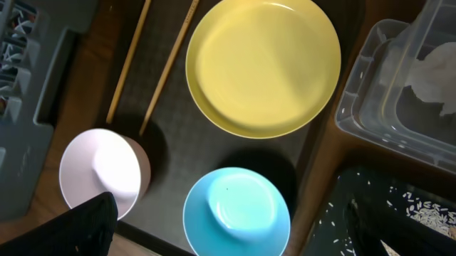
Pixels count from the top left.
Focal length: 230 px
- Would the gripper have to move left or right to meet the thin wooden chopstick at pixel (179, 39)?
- Left
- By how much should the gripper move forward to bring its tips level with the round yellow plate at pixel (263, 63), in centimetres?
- 23.2 cm
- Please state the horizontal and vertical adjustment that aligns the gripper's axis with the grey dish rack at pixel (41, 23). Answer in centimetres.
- 23.6 cm left; 7.0 cm up
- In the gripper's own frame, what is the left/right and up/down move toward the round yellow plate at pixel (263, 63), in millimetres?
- 47 mm right; 22 mm up
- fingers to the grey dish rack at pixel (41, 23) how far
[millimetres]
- 347 mm
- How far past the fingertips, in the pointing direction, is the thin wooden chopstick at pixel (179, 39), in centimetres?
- 26.9 cm
